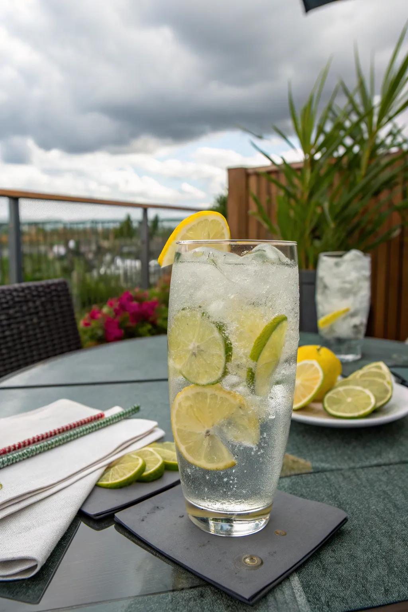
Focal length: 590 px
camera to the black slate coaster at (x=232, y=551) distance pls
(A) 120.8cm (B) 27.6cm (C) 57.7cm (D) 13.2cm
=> (B) 27.6cm
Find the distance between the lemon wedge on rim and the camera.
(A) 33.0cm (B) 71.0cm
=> (A) 33.0cm
